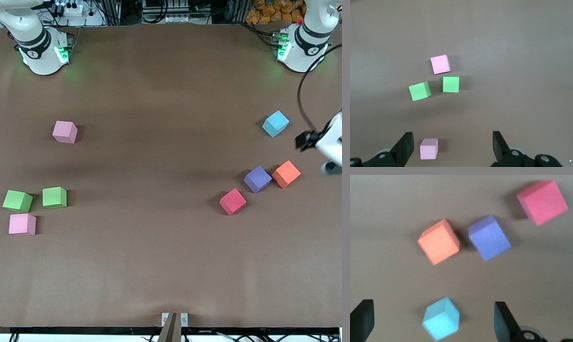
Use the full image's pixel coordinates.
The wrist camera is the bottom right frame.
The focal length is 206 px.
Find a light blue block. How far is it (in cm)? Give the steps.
Pixel: (441, 318)
Edges: (425, 328), (458, 310)
Apparent size = √((458 − 425)² + (328 − 310)²) = 38 px
Actual size ≈ 9.1 cm
Distance = focal length × actual size / apparent size = 206 × 9.1 / 38 = 49.3 cm
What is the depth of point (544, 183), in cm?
38.6
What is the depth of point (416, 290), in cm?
51.2
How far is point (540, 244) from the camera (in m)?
0.45
